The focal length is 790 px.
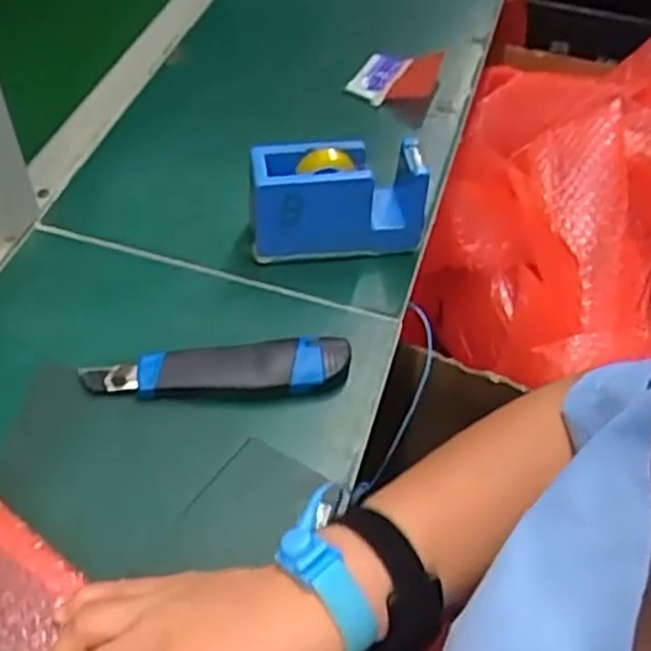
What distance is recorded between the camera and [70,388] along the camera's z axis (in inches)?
20.32

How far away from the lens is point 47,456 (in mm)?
506

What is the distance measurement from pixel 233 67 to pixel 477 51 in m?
0.288

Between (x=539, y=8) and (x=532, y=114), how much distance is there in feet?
3.096

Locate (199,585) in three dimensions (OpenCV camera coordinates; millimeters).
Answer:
(-64, 131, 398)

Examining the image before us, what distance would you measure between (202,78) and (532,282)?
1.395ft

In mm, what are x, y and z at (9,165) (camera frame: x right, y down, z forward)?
(-248, -125, 609)

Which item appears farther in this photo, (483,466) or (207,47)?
(207,47)

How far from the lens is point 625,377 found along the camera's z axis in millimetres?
440

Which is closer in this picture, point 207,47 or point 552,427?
point 552,427

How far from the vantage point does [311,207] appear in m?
0.578

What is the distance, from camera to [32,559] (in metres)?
0.428

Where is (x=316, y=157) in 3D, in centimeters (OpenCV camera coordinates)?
(-0.7, -12.3, 56.9)

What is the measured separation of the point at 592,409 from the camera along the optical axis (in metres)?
0.451

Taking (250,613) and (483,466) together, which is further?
(483,466)

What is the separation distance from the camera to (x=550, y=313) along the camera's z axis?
76.6 centimetres

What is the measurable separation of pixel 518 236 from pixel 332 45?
48.8 centimetres

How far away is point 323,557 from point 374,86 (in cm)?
51.5

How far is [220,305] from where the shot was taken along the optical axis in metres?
0.593

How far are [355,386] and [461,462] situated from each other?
10.2 cm

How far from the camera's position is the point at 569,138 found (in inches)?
34.16

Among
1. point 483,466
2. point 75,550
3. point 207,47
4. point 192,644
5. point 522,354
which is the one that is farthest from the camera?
point 207,47

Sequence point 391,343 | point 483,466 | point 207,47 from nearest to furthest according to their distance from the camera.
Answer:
point 483,466 < point 391,343 < point 207,47
